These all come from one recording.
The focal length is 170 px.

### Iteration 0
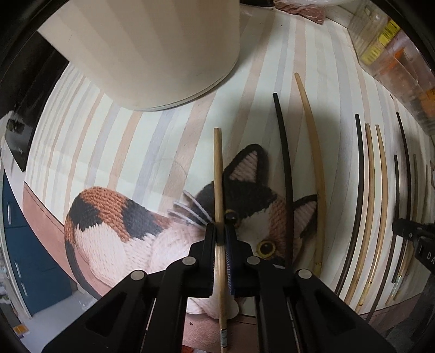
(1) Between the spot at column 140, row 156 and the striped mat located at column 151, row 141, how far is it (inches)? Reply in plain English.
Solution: ~0.7 inches
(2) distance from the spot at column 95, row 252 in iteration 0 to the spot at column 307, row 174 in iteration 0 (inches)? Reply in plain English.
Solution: Close to 8.9 inches.

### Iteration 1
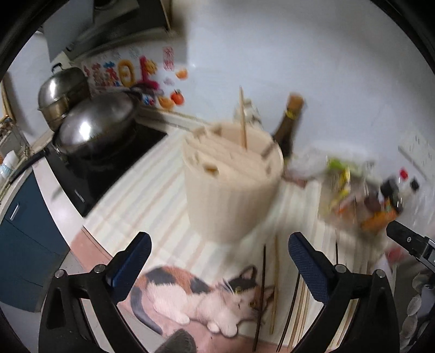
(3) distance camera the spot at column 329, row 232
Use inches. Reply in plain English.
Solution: Somewhere near 14.5 inches.
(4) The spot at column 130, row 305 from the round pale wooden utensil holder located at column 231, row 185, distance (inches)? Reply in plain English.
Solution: About 12.6 inches.
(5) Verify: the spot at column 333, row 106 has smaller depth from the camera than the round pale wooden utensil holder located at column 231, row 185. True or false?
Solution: False.
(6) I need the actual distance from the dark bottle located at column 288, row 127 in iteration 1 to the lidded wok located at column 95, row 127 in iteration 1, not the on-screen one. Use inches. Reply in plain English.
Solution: Approximately 20.3 inches.
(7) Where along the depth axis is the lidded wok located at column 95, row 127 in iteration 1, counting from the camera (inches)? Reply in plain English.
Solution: It's 13.9 inches away.

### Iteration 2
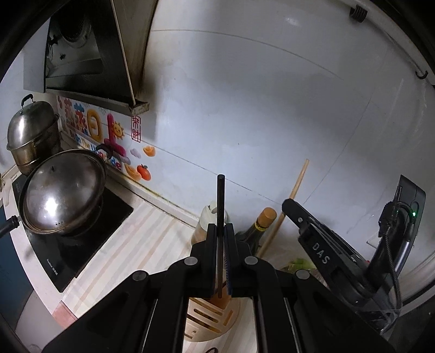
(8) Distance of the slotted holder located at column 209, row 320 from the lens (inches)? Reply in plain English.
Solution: That's 7.4 inches.
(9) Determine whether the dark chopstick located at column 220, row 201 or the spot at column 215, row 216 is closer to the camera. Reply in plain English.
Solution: The dark chopstick located at column 220, row 201 is closer to the camera.
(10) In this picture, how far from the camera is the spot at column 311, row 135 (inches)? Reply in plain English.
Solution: Its depth is about 10.2 inches.

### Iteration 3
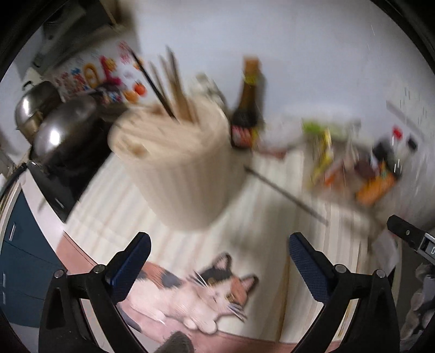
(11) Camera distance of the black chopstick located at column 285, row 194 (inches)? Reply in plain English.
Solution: Close to 14.2 inches.
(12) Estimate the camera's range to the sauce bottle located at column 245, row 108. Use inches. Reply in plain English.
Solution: Roughly 13.6 inches.
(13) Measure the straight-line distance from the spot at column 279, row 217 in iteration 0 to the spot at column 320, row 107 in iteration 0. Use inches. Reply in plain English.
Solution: I get 4.5 inches.

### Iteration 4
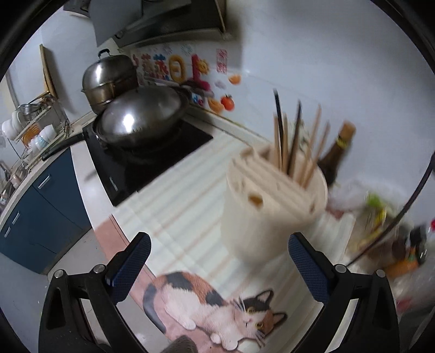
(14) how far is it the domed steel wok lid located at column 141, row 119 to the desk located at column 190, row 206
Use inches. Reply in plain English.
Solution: Just about 11.0 inches.
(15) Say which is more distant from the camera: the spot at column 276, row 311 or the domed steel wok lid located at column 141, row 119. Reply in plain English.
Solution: It would be the domed steel wok lid located at column 141, row 119.
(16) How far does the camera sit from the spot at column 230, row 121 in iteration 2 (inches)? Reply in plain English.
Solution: Its depth is about 12.0 inches.
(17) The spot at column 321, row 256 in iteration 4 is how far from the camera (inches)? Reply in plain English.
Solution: About 2.9 inches from the camera.
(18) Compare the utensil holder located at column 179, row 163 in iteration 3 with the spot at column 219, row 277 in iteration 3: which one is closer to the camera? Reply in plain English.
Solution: It looks like the utensil holder located at column 179, row 163 in iteration 3 is nearer.
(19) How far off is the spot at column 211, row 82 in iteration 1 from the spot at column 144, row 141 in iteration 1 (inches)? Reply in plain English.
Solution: Close to 11.8 inches.
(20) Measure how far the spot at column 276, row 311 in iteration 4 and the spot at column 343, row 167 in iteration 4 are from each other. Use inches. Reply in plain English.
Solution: Estimated: 15.5 inches.
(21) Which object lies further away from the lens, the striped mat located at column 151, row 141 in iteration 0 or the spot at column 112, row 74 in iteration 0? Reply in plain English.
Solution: The striped mat located at column 151, row 141 in iteration 0 is the more distant one.
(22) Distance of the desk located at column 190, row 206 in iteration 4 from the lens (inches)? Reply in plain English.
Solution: Roughly 16.1 inches from the viewpoint.
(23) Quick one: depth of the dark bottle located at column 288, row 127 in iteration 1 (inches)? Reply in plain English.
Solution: Looks like 14.2 inches.
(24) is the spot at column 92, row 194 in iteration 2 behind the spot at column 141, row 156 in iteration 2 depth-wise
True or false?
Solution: False.
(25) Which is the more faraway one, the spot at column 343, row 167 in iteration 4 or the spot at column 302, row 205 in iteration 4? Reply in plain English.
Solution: I'd go with the spot at column 343, row 167 in iteration 4.
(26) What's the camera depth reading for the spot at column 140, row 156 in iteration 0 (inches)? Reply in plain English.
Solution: Roughly 5.4 inches.
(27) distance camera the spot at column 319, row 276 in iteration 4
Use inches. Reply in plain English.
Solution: Approximately 2.5 inches.
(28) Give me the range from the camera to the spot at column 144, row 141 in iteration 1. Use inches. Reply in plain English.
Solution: 20.7 inches or so.
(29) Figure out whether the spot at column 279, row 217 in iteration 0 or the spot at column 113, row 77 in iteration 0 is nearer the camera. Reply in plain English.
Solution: The spot at column 113, row 77 in iteration 0 is in front.
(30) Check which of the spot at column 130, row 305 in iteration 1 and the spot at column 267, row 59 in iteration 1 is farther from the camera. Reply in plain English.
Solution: The spot at column 267, row 59 in iteration 1, I'd say.
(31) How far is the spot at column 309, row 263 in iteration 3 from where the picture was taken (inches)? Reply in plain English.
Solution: Depth: 2.9 inches.
